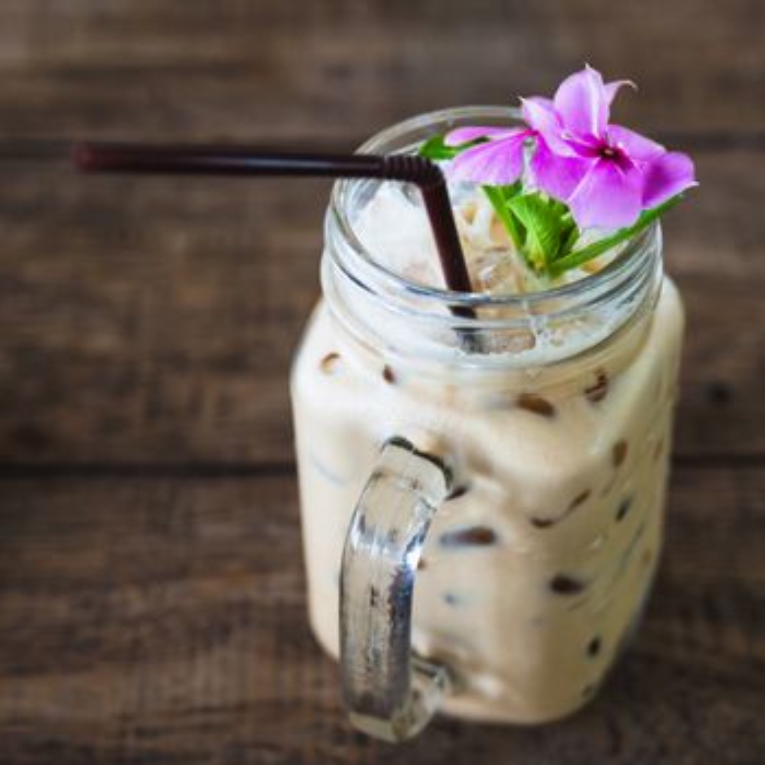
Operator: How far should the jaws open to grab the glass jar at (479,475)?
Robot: 8.0 cm
